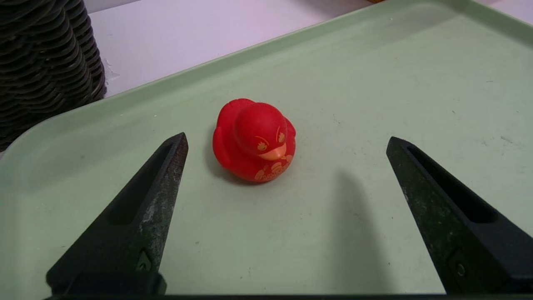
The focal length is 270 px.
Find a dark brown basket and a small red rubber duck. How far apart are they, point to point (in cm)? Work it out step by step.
Dark brown basket: at (52, 80), depth ≈ 15.1 cm
Small red rubber duck: at (254, 142), depth ≈ 12.4 cm
Offset across the image ≈ 12.1 cm
Depth offset = 15.1 - 12.4 = 2.7 cm
Straight-line distance = √(offset across the image² + depth offset²) = √(12.1² + 2.7²) = 12.4 cm
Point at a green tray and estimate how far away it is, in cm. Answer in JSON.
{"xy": [411, 70], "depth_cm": 20.4}
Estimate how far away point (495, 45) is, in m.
0.220
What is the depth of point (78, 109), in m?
0.172
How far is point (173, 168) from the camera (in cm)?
10.2
